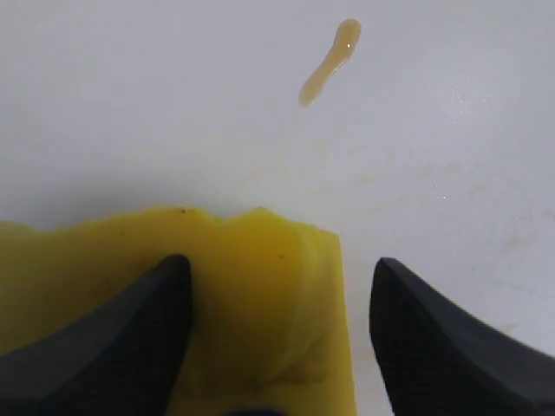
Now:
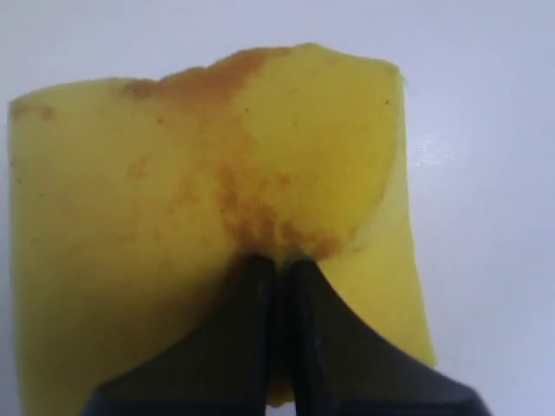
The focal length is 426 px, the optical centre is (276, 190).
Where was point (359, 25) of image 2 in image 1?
out of view
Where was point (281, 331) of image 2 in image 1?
on the gripper
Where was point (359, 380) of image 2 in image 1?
on the gripper
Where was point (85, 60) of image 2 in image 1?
out of view
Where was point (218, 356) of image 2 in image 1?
on the gripper
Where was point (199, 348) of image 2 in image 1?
on the gripper
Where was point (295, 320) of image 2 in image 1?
on the gripper
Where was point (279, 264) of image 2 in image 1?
on the gripper
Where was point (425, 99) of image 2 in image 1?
out of view
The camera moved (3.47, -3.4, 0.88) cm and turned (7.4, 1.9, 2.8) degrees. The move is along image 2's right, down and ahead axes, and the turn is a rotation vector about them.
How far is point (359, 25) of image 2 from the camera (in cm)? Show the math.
Same point in image 1: out of view, so can't triangulate
Depth: about 19.7 cm
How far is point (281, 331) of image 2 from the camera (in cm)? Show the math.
Same point in image 1: it moves with the camera, so can't triangulate
Depth: about 11.3 cm
